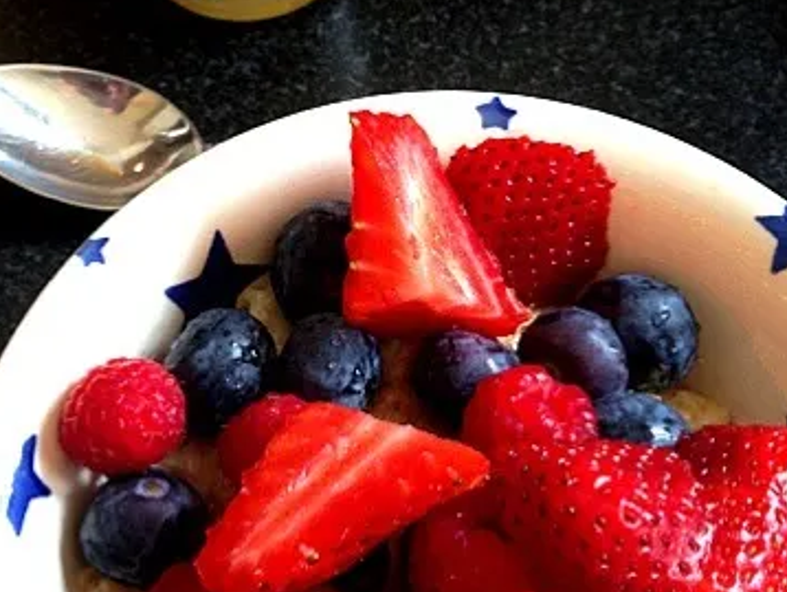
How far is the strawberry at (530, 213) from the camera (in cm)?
21.1
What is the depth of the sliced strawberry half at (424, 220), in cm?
20.1
